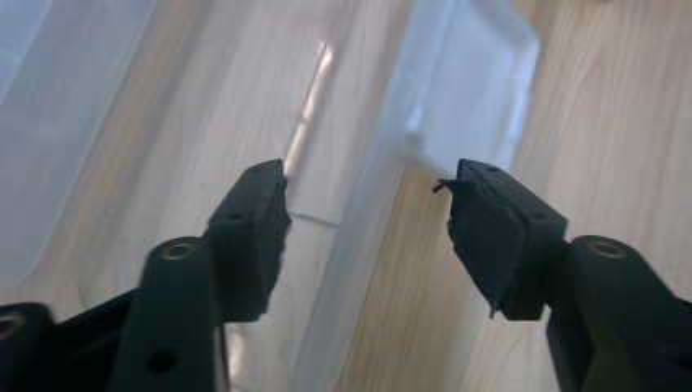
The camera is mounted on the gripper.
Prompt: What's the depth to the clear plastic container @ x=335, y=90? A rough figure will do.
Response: 21 cm

